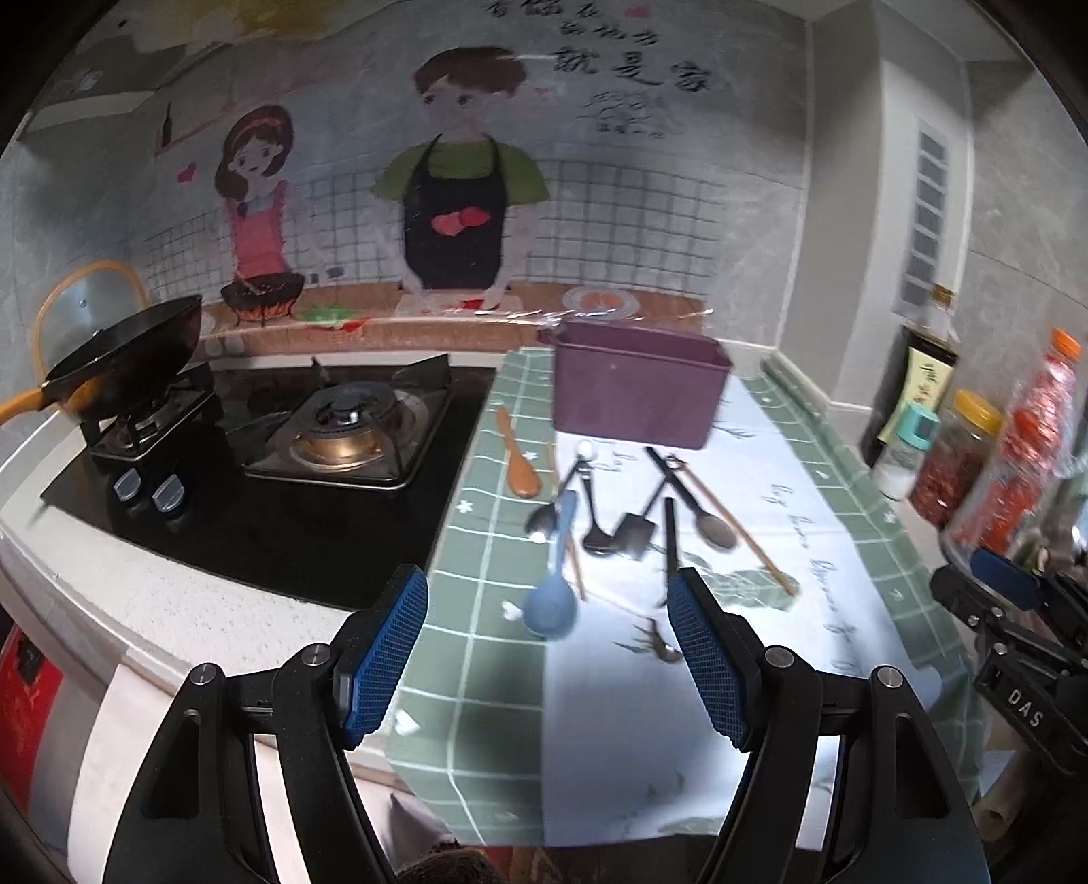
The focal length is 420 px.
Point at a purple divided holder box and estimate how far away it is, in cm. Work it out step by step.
Position in the image: (638, 393)
Edge pixels: (553, 373), (723, 394)
Size in pixels = sqrt((723 - 553)^2 + (394 - 373)^2) = 171 px
True size ≈ 18.1 cm
Distance = focal length * true size / size in pixels = 420 * 18.1 / 171 = 44.5 cm
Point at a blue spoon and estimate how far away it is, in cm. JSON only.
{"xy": [553, 599], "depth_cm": 28.0}
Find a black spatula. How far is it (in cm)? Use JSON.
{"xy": [636, 525], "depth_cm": 34.1}
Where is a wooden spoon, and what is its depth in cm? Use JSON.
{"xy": [518, 464], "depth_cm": 40.5}
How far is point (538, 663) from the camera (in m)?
0.24
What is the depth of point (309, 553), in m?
0.29
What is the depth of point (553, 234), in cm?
55.9
